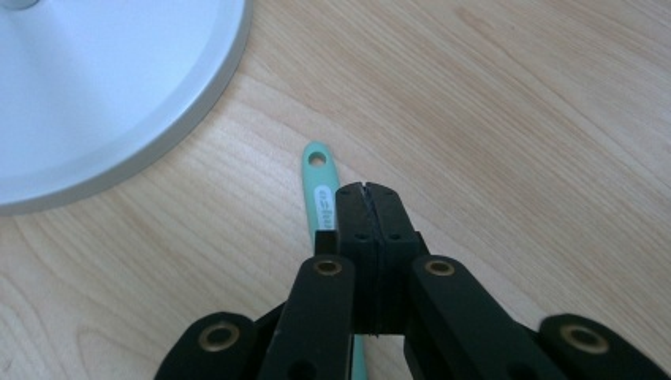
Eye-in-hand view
The real-world distance between the surface at x=306, y=179 and the surface at x=192, y=241 is approximately 5.4cm.
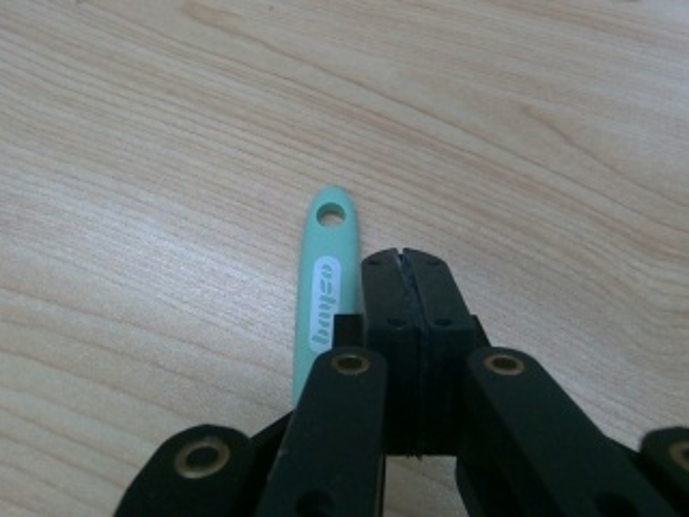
The real-world distance between the surface at x=425, y=29 and the surface at x=636, y=149 is approximately 7.5cm.
